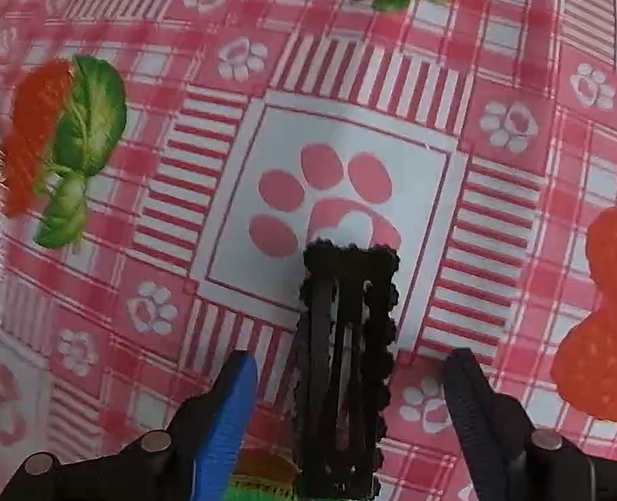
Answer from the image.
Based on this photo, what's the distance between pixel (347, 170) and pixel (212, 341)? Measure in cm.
I'd say 7.0 centimeters.
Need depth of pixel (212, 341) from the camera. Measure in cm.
I'd say 13.2 centimeters.
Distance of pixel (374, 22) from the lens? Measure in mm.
The camera is 133 millimeters from pixel (374, 22).
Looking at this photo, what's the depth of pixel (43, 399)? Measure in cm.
14.3 centimeters from the camera.
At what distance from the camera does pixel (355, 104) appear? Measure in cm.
About 13.1 centimeters.
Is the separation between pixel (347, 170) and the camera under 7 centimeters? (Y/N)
N.
